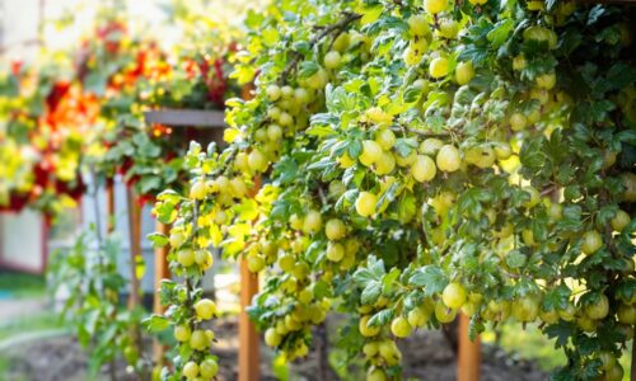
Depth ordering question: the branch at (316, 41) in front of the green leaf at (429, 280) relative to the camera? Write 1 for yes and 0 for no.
0
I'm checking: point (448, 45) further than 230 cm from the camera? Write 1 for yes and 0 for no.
0
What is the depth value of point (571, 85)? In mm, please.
1168 mm
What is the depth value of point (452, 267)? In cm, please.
108.9 cm
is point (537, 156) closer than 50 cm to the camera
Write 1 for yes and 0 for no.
0
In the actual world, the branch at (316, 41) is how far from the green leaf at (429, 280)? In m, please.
0.319 m
